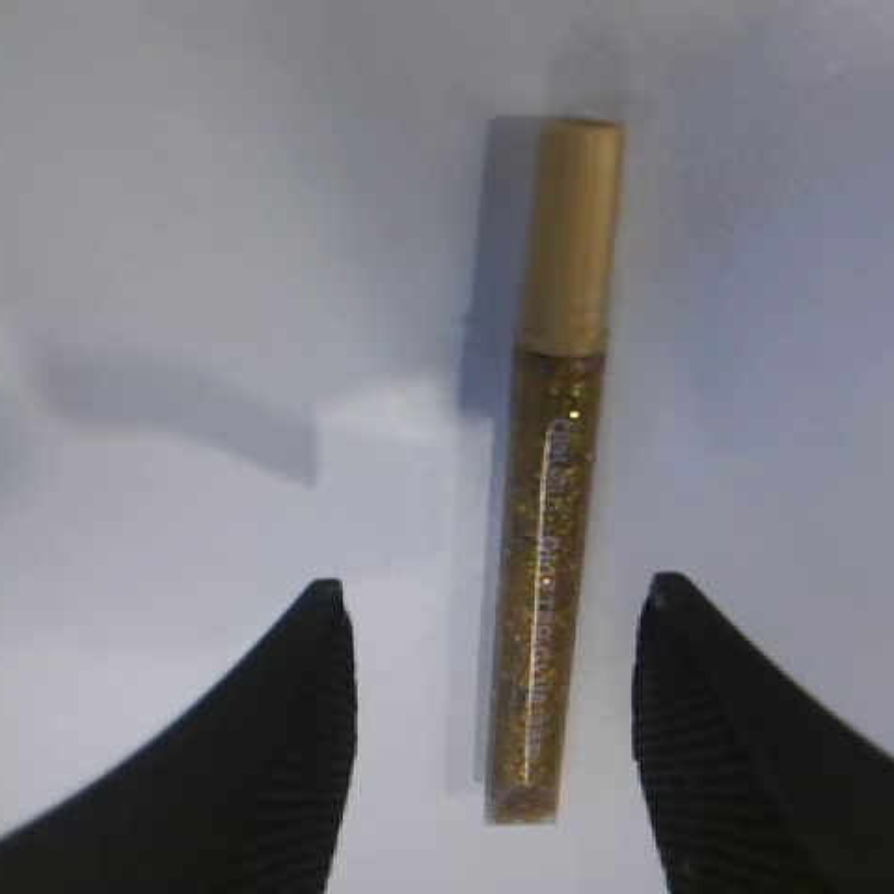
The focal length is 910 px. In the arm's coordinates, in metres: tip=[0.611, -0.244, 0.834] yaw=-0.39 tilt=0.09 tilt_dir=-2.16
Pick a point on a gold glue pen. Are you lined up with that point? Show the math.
Gold glue pen: pixel (542, 475)
Where the gripper would land: (490, 458)
Offset right in the picture ≈ 0.008 m
Offset up in the picture ≈ 0.002 m
Picture right, in the arm's axes = (cos(yaw), sin(yaw)) = (cos(-0.39), sin(-0.39)) = (0.925, -0.380)
Picture up, in the arm's axes = (-sin(yaw), cos(yaw)) = (0.380, 0.925)
Move = offset right · picture right + offset up · picture up = 0.008 · (0.925, -0.380) + 0.002 · (0.380, 0.925) = (0.008, -0.001) m
Target = tip + move = (0.611, -0.244) + (0.008, -0.001) = (0.619, -0.245) m
Distance to move = √(0.008² + (-0.001)²) = 0.008 m
Lined up (within 0.02 m)? 0.008 < 0.02, so yes
